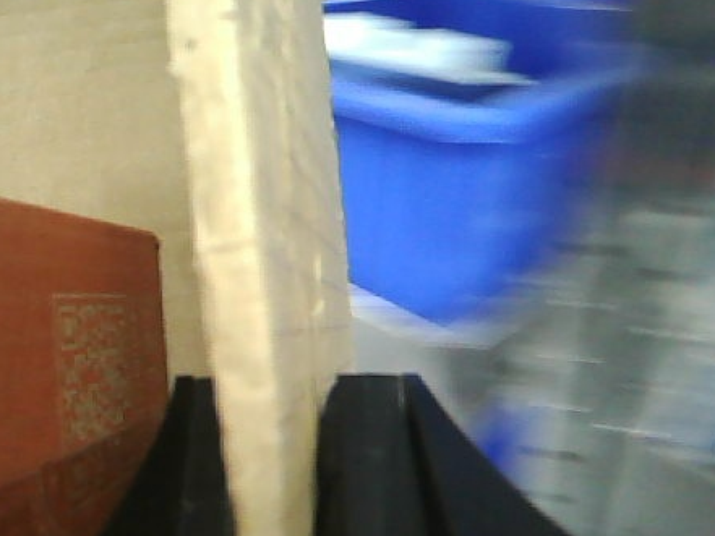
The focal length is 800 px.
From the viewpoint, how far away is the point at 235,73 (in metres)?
0.07

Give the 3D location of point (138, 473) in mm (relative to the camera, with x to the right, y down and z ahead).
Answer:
(-24, 22, 88)

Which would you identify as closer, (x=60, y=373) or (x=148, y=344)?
(x=60, y=373)

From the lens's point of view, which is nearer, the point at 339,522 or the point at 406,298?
the point at 339,522

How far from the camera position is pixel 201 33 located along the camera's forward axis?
71 mm

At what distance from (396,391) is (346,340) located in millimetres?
34

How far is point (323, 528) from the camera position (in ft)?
0.27

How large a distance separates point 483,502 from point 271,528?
2.1 centimetres

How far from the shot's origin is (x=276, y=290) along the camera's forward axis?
79 mm

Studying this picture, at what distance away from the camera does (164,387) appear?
9.80 inches

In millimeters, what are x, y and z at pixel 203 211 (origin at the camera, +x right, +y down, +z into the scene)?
(-14, -5, 73)

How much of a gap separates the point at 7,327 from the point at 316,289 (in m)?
0.06

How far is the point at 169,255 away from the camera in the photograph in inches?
11.00

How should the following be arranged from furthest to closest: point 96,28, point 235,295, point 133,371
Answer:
1. point 96,28
2. point 133,371
3. point 235,295

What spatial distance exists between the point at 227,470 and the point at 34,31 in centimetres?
23.4

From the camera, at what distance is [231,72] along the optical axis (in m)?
0.07

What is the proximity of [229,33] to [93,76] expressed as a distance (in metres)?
0.22

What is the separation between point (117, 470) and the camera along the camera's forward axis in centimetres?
18.3

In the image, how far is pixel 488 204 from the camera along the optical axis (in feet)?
1.54

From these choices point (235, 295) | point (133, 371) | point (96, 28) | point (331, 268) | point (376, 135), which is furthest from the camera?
point (376, 135)

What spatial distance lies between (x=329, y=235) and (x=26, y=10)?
0.19 m

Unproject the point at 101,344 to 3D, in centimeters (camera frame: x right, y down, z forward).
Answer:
(-5.8, 1.7, 18.0)

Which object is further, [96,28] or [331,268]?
[96,28]
